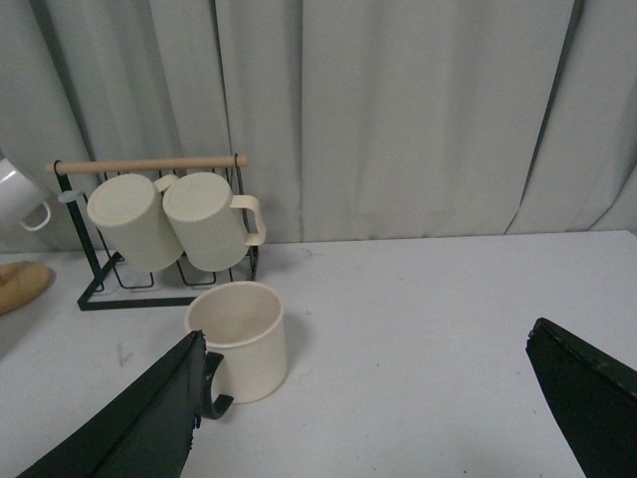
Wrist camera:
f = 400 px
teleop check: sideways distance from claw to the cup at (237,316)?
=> 3.9 inches left.
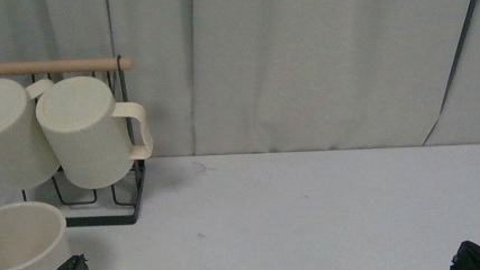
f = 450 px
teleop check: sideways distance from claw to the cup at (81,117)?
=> 5.4 inches left.
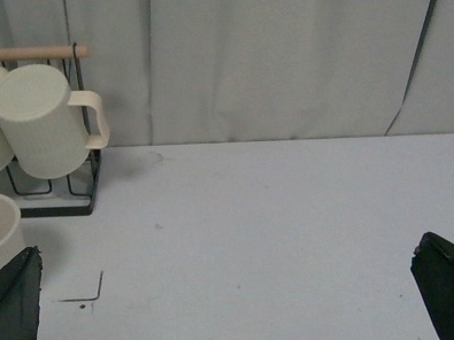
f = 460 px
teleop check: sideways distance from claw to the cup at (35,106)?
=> 5.4 inches left.
